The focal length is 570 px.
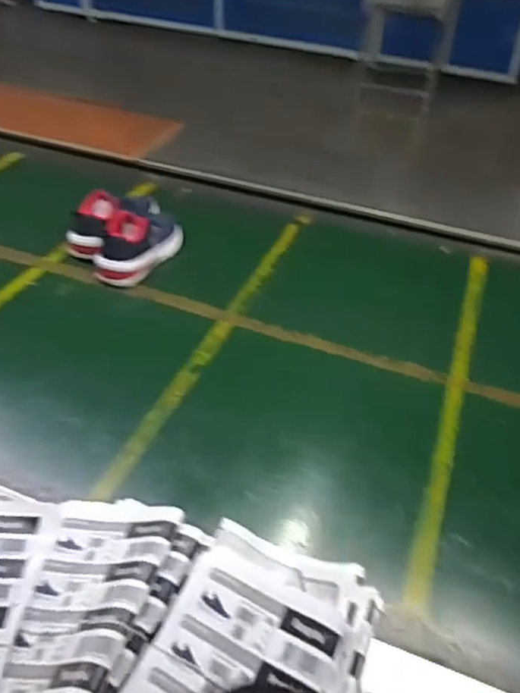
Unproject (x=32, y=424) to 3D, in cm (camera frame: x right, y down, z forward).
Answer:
(-29.1, 9.7, 77.6)

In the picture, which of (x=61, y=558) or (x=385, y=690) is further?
(x=61, y=558)

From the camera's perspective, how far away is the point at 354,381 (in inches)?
31.34

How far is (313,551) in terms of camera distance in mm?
642

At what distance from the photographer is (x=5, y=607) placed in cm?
54.3

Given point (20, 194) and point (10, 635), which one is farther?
point (20, 194)

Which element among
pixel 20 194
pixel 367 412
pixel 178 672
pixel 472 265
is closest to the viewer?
pixel 178 672

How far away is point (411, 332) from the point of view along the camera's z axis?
892mm

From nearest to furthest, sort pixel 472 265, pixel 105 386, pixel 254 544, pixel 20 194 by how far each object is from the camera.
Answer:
pixel 254 544, pixel 105 386, pixel 472 265, pixel 20 194

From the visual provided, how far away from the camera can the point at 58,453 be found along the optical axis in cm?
74.8

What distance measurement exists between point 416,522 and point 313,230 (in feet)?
2.005

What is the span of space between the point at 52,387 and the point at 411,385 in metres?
0.494

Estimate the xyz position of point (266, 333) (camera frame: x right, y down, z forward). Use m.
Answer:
(0.011, -0.021, 0.889)

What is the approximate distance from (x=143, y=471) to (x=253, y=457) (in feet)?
0.428

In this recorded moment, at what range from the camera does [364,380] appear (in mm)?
798

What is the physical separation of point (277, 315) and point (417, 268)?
286 millimetres

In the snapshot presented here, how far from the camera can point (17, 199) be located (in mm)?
1399

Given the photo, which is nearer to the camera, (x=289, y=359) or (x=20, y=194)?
(x=289, y=359)

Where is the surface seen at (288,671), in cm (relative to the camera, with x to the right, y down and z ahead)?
(2.4, 25.2, 48.3)

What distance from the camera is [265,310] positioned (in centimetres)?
93.3

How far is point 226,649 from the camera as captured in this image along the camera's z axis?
0.498 m

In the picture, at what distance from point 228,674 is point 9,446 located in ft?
1.333

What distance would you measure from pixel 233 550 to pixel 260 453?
178 mm
